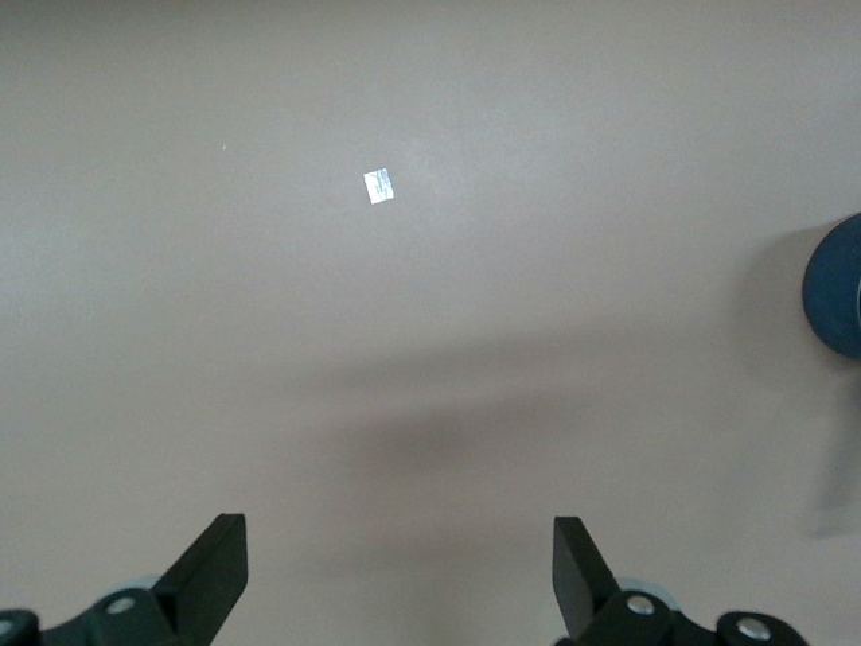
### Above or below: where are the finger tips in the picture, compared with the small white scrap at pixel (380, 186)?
below

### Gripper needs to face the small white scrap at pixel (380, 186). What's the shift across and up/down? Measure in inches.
1.8 inches left / 6.9 inches up

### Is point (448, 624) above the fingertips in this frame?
no

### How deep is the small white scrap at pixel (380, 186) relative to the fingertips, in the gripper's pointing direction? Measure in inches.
~15.1 inches

